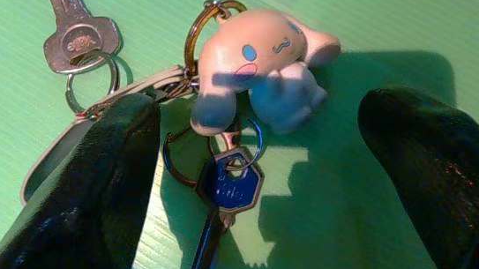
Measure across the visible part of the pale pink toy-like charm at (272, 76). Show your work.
Actual span ≈ 3.7 cm
Edges: (198, 67), (316, 82)
Span in the image = √((316 − 198)² + (82 − 67)²) = 119 px
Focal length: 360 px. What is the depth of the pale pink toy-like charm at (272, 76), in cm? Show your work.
Distance = focal length × actual span / span in the image = 360 × 3.7 / 119 = 11.2 cm
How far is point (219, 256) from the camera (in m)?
0.108
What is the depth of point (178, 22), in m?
0.131
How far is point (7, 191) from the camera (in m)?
0.118
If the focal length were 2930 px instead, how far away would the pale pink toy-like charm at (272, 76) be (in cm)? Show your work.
Distance = focal length × actual span / span in the image = 2930 × 3.7 / 119 = 91.1 cm
